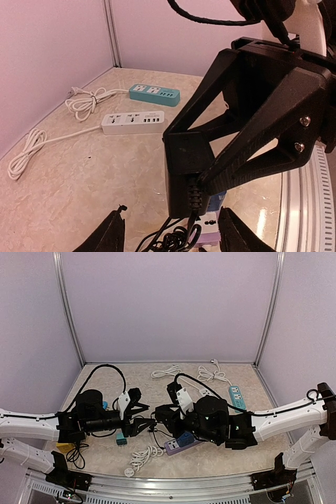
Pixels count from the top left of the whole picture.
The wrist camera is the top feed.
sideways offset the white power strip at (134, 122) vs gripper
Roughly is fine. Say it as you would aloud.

Left by three inches

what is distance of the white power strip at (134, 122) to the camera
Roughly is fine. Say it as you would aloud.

Seventeen inches

